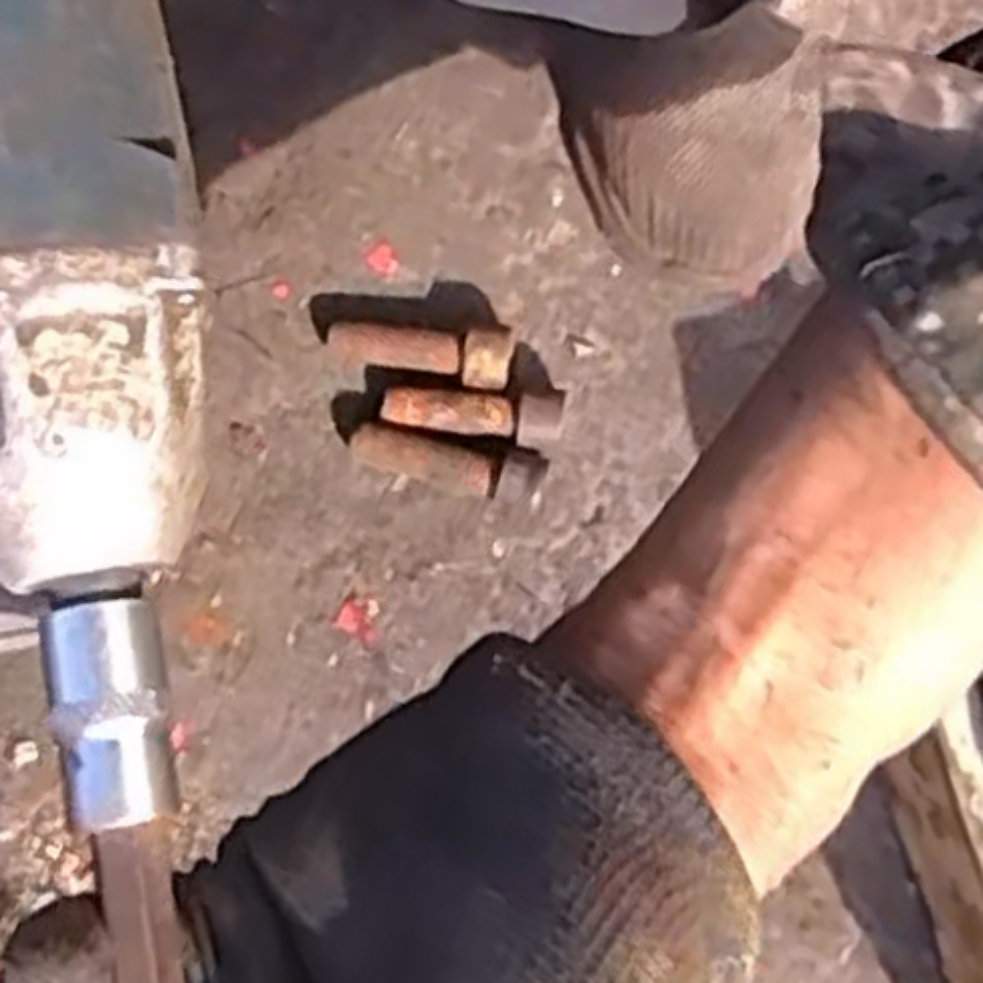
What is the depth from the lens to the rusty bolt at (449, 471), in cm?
50.0
